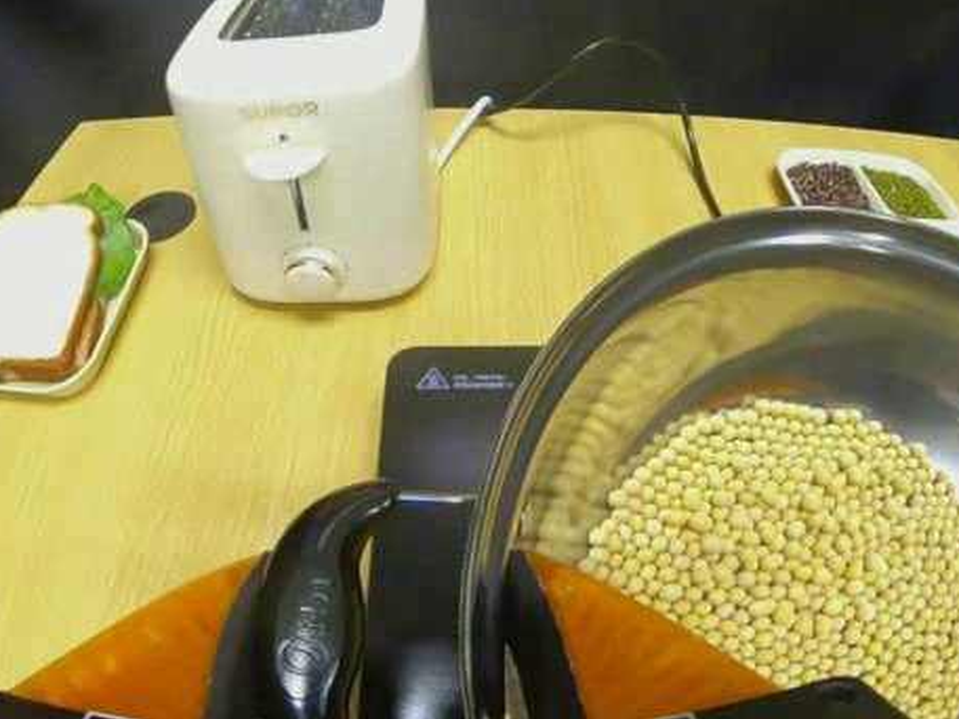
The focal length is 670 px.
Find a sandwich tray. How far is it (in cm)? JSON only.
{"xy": [30, 299], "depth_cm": 32.5}
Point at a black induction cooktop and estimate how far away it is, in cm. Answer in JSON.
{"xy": [446, 415], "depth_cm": 26.3}
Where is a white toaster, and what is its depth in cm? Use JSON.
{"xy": [310, 120], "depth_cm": 27.8}
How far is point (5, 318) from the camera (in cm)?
31.6
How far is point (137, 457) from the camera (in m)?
0.30
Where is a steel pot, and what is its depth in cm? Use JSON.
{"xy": [922, 352], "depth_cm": 19.3}
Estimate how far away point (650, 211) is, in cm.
43.1
